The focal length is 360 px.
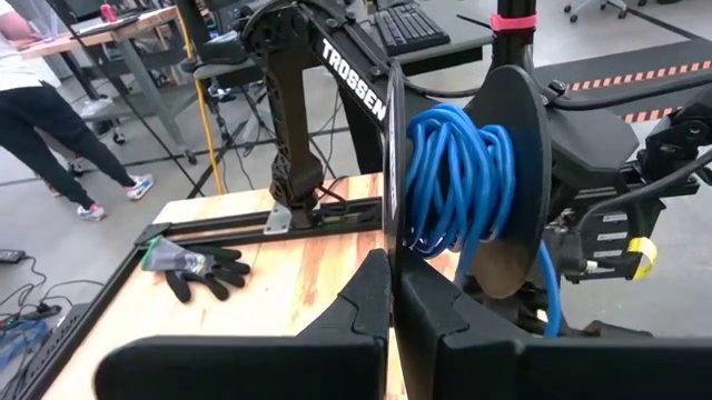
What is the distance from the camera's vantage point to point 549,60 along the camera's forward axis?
282.1 centimetres

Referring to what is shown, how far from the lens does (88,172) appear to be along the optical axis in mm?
3017

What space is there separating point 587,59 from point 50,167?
148.02 inches

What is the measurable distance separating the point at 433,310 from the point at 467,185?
5.3 centimetres

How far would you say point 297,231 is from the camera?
0.682m

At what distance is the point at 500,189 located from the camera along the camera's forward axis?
111 millimetres

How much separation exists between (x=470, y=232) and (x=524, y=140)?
0.032 metres

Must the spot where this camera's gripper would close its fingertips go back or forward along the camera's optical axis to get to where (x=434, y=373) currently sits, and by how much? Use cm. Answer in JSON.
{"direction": "back", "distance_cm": 4.5}

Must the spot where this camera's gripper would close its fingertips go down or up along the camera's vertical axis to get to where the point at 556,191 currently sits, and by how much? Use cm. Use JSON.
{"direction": "up", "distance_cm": 2.7}

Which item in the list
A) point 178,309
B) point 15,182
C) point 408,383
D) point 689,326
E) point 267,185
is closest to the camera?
point 408,383

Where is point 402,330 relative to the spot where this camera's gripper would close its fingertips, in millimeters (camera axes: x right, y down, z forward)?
(0, 11, -23)

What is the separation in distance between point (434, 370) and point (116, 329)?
71.0 cm

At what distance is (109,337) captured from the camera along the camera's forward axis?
59.2 cm

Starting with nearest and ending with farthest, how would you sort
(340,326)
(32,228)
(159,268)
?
(340,326) → (159,268) → (32,228)

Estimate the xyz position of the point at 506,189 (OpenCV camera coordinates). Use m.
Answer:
(0.045, -0.004, 0.110)

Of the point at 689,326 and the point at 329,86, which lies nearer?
the point at 689,326

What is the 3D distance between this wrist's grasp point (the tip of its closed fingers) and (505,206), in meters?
0.039

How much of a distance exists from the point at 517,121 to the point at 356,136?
957 millimetres

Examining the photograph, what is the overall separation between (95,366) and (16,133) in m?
2.223

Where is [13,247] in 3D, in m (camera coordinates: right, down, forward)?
(-2.262, 0.289, 2.338)

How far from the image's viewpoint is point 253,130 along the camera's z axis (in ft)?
9.491

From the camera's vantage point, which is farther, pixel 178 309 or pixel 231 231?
pixel 231 231

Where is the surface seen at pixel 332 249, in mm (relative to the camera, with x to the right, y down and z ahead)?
(-48, 83, 652)

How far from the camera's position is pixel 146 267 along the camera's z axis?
672mm

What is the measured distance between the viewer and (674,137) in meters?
0.525

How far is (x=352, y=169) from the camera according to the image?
2134 mm

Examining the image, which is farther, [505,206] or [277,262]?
[277,262]
